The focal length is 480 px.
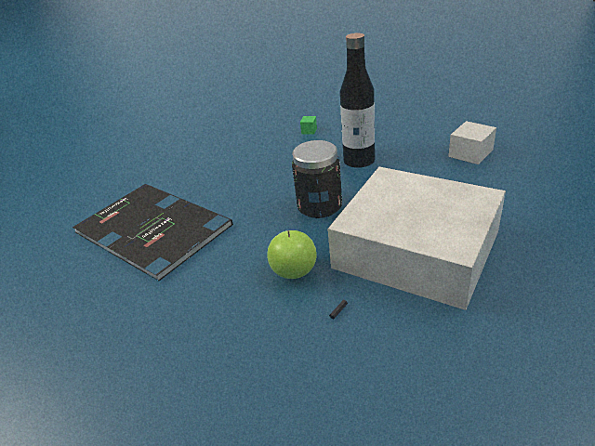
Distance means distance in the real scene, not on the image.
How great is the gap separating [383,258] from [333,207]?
0.177 metres

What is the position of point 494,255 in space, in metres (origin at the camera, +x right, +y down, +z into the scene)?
(0.274, 0.046, 0.665)

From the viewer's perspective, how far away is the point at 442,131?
973 mm

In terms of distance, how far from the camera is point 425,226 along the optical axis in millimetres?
618

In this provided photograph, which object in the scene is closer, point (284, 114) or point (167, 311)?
point (167, 311)

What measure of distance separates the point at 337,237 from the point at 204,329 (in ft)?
0.686

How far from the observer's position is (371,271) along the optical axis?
640mm

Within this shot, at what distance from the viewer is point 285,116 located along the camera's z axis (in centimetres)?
111.3

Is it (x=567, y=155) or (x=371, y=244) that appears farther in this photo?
(x=567, y=155)

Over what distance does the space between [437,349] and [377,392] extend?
9.0 cm

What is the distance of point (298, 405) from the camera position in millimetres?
512

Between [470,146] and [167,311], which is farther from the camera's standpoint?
[470,146]

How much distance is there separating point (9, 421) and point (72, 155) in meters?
0.673

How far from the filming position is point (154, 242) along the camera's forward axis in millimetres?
755

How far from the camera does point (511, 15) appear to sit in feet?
5.129

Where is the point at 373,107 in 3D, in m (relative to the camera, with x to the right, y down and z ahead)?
(0.133, -0.203, 0.839)

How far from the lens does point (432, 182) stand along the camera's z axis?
69.7 cm
